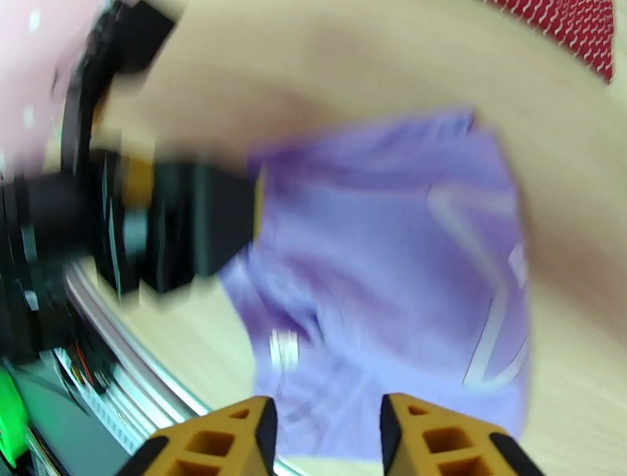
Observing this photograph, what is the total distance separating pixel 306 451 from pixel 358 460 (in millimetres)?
44

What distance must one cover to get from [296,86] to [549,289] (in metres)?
0.247

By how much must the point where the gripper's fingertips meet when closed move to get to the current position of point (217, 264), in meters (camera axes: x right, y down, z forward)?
(-0.049, -0.041, 0.053)

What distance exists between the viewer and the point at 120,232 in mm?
111

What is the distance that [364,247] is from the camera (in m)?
0.217

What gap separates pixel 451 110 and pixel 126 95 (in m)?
0.340

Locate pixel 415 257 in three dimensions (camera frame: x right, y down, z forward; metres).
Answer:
(0.061, 0.007, 0.210)

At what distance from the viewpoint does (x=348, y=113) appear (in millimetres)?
231

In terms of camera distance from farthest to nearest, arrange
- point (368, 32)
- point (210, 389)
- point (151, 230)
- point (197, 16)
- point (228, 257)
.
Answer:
1. point (197, 16)
2. point (210, 389)
3. point (368, 32)
4. point (228, 257)
5. point (151, 230)

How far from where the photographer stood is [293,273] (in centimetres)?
22.9

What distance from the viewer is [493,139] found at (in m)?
0.200

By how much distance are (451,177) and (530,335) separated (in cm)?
12.7

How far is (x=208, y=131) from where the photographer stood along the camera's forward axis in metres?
0.261

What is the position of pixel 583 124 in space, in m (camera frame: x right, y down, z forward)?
(0.211, -0.099, 0.182)

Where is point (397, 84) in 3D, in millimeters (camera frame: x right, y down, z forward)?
(57, -123, 222)

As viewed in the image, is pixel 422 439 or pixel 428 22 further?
pixel 428 22

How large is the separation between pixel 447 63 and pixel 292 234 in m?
0.180

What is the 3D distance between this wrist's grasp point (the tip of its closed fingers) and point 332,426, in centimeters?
16.2

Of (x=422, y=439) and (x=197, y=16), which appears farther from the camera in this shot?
(x=197, y=16)

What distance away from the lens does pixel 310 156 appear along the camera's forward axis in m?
0.235

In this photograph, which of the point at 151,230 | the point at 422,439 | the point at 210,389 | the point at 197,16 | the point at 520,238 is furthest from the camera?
the point at 197,16

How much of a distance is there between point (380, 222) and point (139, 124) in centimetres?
26.4

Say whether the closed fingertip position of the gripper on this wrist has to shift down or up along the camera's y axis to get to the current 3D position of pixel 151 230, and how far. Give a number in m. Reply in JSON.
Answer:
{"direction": "up", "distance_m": 0.056}

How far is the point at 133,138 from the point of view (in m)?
0.286

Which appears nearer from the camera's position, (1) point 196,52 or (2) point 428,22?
(2) point 428,22

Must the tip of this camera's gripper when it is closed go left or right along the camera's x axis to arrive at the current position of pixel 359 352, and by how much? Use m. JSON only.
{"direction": "right", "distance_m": 0.023}

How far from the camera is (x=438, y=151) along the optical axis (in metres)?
0.205
